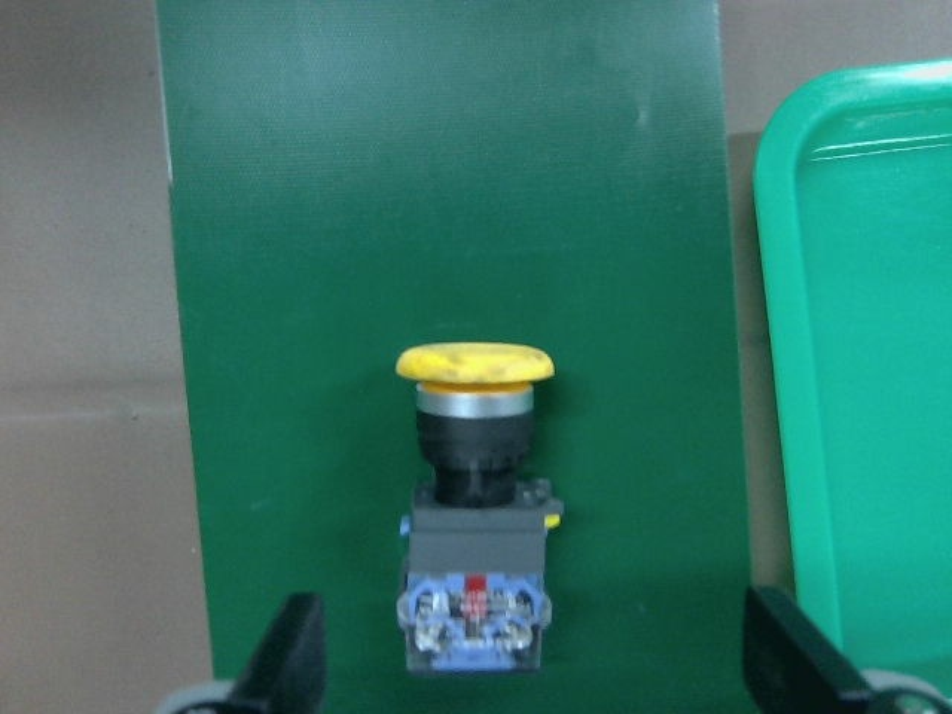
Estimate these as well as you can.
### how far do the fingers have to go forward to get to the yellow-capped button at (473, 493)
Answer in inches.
0.3 in.

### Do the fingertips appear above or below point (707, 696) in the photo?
Above.

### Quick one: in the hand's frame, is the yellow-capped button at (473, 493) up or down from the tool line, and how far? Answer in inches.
1.0 in up.

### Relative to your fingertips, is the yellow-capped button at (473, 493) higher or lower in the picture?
Higher.

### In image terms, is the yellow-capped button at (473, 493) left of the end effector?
Yes.

